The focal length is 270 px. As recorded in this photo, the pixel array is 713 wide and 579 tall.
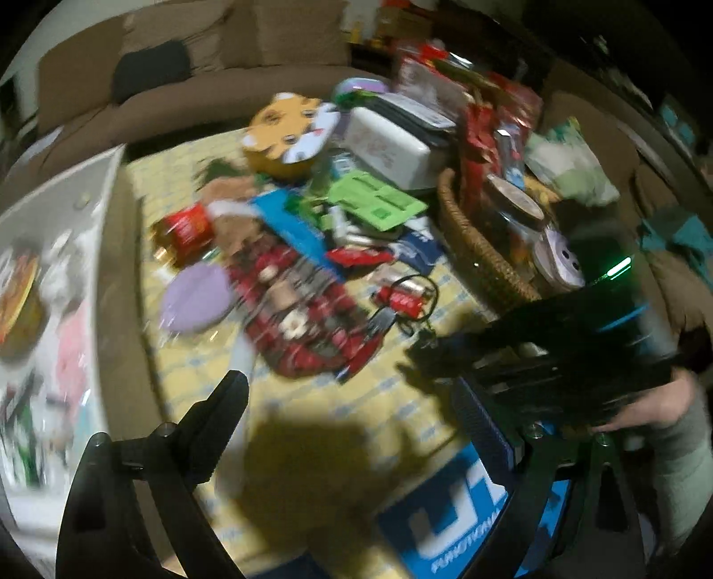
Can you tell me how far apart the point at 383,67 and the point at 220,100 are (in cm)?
90.2

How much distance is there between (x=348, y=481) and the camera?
6.88 inches

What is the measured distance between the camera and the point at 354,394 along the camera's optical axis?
22.1cm

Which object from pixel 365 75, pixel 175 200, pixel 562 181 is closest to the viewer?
pixel 175 200

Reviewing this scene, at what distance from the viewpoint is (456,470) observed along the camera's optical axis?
0.141m

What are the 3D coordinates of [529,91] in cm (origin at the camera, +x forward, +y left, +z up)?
(34.7, -36.0, 41.1)

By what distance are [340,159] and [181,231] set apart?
0.263 meters

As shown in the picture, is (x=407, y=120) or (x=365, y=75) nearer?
(x=407, y=120)

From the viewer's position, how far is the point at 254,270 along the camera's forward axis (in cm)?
22.6

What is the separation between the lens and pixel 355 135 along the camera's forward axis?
0.402m

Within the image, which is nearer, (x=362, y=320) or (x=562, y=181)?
(x=362, y=320)

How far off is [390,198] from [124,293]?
0.298m

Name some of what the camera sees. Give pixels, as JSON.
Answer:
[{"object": "white tray", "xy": [106, 250]}]

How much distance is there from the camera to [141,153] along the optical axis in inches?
25.35

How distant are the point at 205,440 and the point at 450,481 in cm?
14.7

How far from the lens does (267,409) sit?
0.198 m

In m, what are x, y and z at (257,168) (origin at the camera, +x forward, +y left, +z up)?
(0.357, 0.136, 0.188)

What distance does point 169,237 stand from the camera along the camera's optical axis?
217mm
